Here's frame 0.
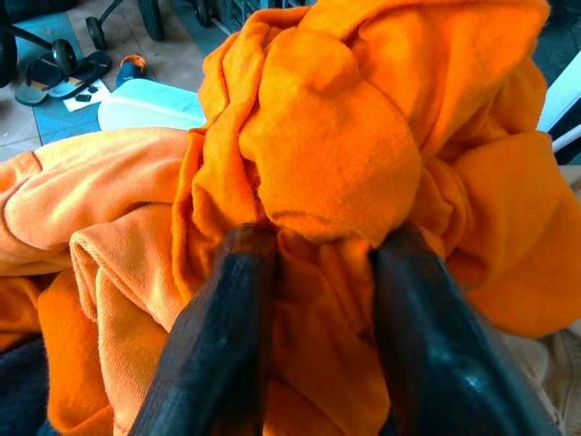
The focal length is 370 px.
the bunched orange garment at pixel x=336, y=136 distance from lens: 7.8 cm.
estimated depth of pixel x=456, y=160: 10.4 cm.
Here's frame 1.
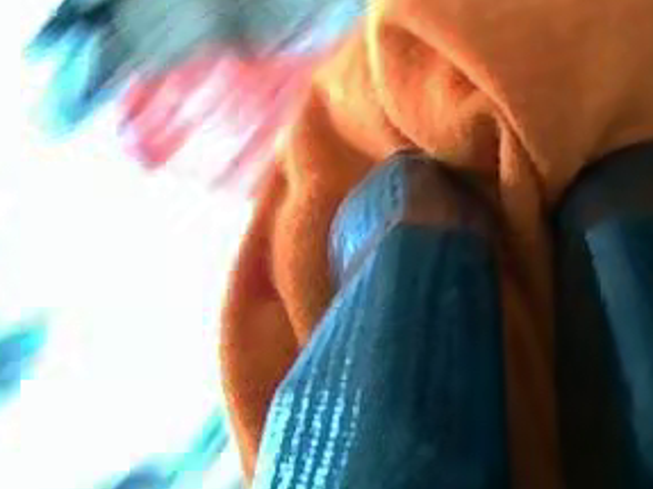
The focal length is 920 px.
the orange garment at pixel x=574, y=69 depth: 7.7 cm.
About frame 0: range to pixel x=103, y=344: 9.4 cm.
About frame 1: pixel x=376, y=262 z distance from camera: 7.1 cm.
